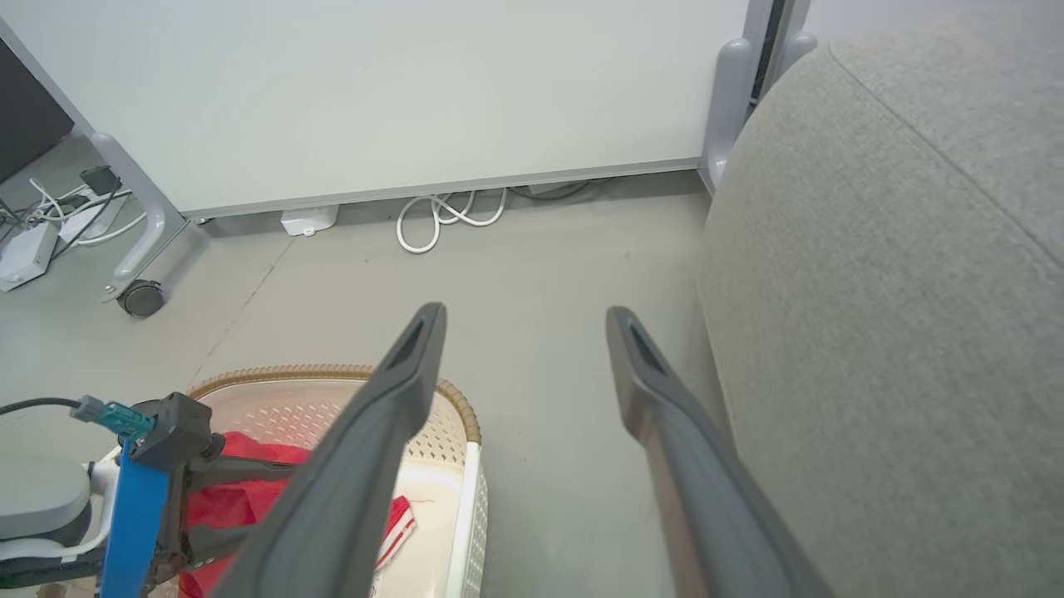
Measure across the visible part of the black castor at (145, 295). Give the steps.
Physical size ≈ 6.7 cm
Opposite edges: (127, 313), (159, 283)
Apparent size = √((159 − 127)² + (313 − 283)²) = 44 px
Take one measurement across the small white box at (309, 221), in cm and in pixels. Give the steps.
Physical size ≈ 9.8 cm
Opposite edges: (282, 225), (336, 218)
Apparent size = √((336 − 282)² + (225 − 218)²) = 54 px
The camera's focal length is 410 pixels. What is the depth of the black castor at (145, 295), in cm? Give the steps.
Distance from the camera = focal length × physical size / apparent size = 410 × 6.7 / 44 = 62.4 cm
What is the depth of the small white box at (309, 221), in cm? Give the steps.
Distance from the camera = focal length × physical size / apparent size = 410 × 9.8 / 54 = 74.4 cm
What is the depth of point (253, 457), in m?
0.334
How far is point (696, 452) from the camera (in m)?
0.068
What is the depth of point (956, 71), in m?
0.171
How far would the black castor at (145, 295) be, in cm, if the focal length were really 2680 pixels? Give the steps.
Distance from the camera = focal length × physical size / apparent size = 2680 × 6.7 / 44 = 408.1 cm
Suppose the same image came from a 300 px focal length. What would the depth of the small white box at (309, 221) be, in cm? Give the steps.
Distance from the camera = focal length × physical size / apparent size = 300 × 9.8 / 54 = 54.4 cm
